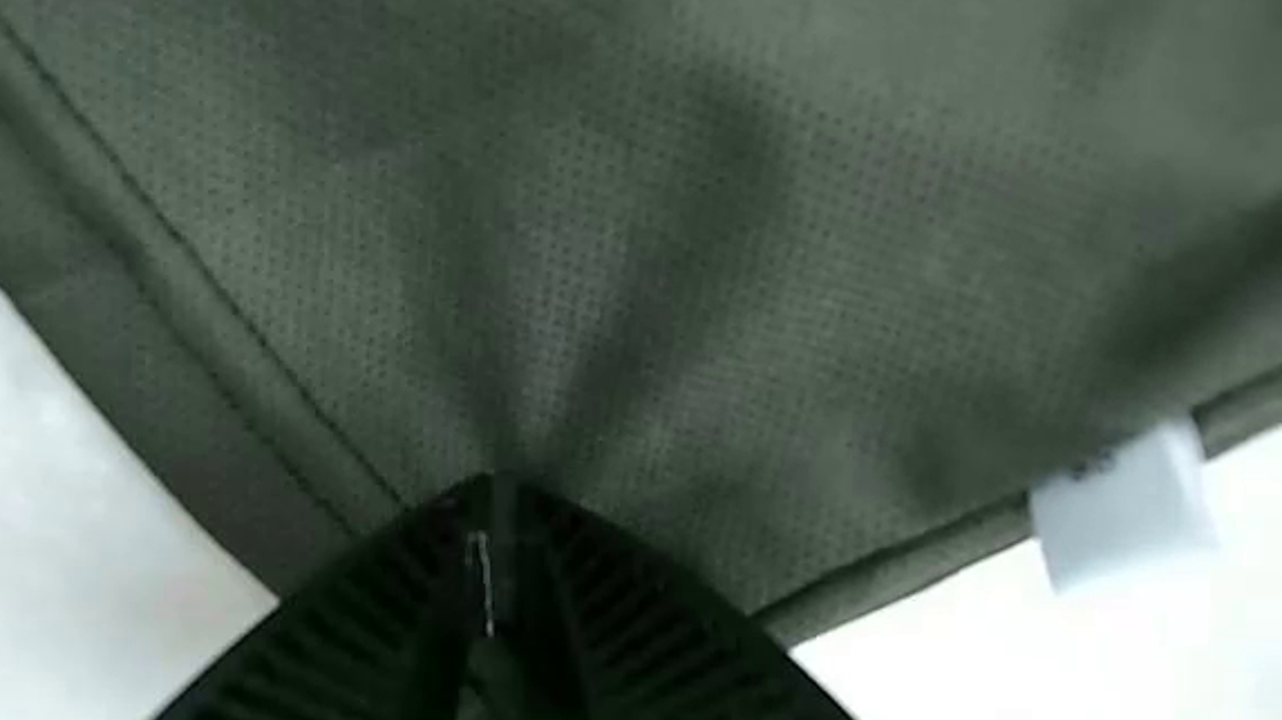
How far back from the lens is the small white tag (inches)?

5 in

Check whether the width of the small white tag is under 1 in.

yes

